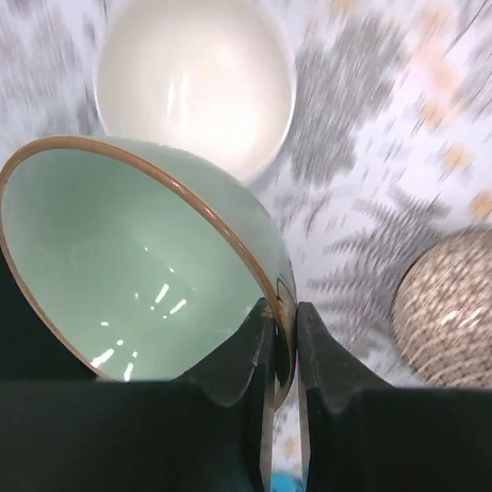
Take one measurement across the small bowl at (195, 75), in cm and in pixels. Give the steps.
Real size ≈ 14.4 cm
Edges: (104, 40), (293, 108)
Apparent size = √((293 - 104)² + (108 - 40)²) = 201 px
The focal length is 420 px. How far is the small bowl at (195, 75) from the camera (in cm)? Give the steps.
Depth = focal length × real size / apparent size = 420 × 14.4 / 201 = 30.1 cm
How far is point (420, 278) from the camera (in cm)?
33.5
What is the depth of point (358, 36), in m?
0.294
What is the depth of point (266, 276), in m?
0.118
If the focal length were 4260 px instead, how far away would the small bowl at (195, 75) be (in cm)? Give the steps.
Depth = focal length × real size / apparent size = 4260 × 14.4 / 201 = 305.2 cm
